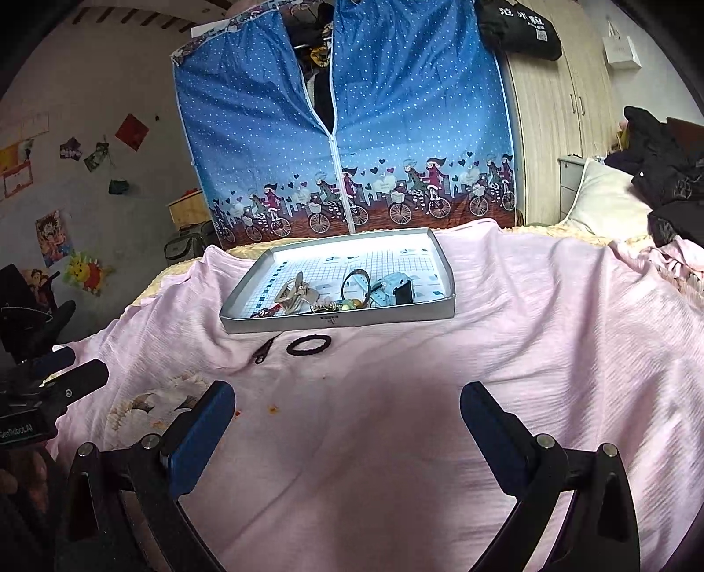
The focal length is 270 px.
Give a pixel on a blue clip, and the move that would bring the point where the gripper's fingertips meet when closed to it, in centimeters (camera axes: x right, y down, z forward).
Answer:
(392, 288), offset (5.3, -5.8, 19.6)

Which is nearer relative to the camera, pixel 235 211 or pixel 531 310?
pixel 531 310

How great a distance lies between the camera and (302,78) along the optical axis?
853 mm

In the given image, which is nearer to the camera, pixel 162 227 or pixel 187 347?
pixel 187 347

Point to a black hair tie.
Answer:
(308, 343)

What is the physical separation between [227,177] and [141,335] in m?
1.051

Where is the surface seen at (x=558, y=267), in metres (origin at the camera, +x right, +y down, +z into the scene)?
(0.324, -0.060, 0.320)

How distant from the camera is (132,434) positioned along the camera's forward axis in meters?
0.189

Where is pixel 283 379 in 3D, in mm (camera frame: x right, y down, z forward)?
(-68, 78, 277)

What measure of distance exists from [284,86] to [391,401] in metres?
1.234

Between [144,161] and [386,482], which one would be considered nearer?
[386,482]

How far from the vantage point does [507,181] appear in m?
0.950

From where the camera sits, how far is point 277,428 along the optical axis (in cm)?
21.4

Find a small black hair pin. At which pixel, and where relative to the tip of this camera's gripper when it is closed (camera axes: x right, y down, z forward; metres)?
(264, 350), offset (-0.112, 0.022, 0.217)

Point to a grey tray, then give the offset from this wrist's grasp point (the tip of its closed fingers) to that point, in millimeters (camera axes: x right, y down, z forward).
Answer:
[339, 320], offset (-12, -18, 221)

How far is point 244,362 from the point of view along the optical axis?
0.331m

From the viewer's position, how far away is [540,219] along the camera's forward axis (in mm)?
1016

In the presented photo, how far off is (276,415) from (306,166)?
3.545 feet

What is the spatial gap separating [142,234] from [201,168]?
1.258 metres

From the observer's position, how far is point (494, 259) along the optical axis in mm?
365

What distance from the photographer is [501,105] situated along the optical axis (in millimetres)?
756
